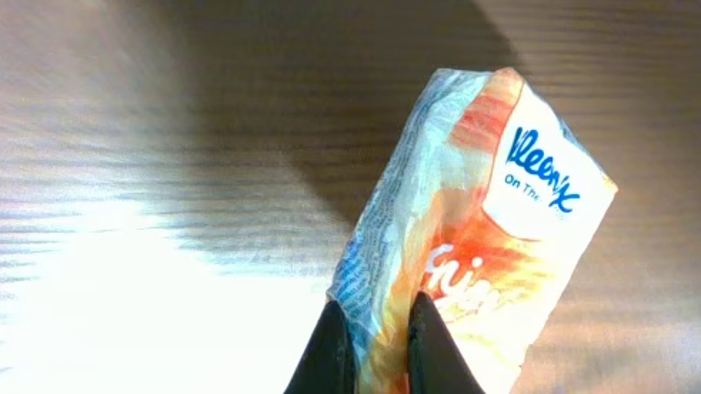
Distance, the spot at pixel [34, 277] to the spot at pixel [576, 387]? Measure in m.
0.195 m
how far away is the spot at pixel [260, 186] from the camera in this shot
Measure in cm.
14.4 cm
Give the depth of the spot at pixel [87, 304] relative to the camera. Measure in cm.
13.9 cm
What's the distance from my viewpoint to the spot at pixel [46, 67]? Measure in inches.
4.9 in
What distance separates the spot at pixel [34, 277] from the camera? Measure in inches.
5.3 in
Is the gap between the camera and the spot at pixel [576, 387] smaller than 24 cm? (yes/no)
yes
